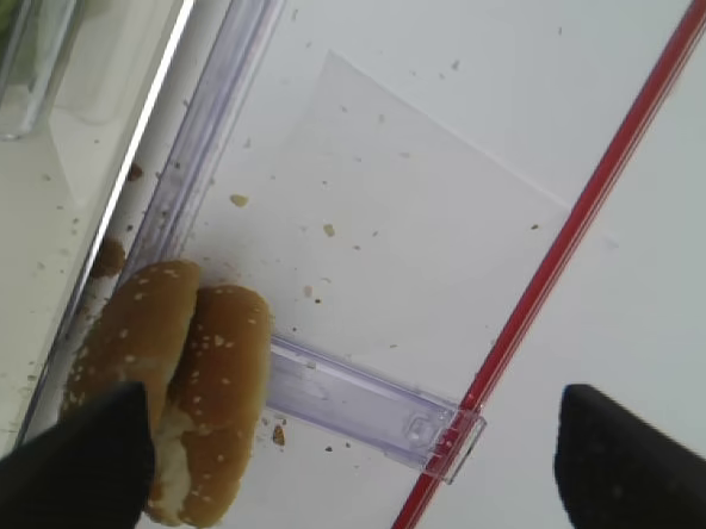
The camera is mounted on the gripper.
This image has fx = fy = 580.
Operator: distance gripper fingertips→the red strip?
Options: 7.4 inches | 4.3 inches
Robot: 7.4 inches
